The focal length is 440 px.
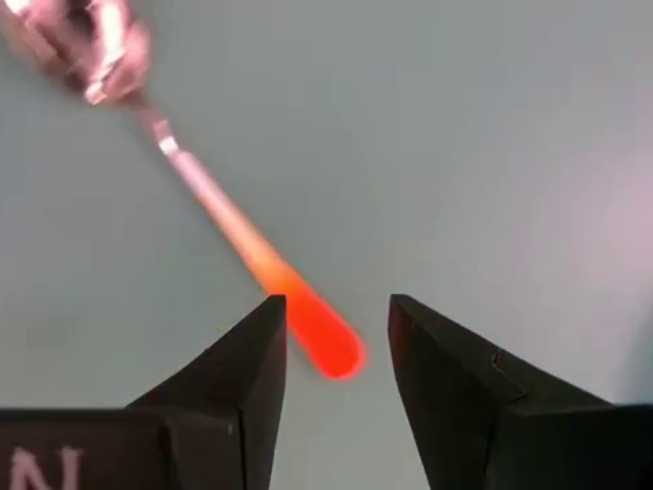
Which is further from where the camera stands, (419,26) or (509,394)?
(419,26)

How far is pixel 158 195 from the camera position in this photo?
0.146 meters

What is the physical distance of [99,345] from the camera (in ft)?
0.458

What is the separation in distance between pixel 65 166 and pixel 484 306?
16.5 cm

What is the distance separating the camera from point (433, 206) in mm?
179

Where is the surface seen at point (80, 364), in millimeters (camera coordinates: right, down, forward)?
(-79, 38, 138)

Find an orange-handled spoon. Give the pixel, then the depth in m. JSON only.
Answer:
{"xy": [214, 204], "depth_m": 0.151}

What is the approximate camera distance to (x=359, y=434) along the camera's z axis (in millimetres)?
168

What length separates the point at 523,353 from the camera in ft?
0.633

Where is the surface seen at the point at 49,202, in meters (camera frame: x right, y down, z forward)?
(-0.088, -0.014, 0.135)

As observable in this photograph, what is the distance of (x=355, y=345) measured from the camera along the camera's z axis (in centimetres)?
16.7

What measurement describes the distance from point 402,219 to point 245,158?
0.065m

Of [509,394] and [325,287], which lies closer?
[509,394]

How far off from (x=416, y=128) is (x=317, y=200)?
5.1cm

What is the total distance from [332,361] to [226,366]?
3.94 inches

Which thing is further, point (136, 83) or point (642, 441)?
point (136, 83)

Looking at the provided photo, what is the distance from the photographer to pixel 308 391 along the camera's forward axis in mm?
162

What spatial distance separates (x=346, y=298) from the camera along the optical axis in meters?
0.167
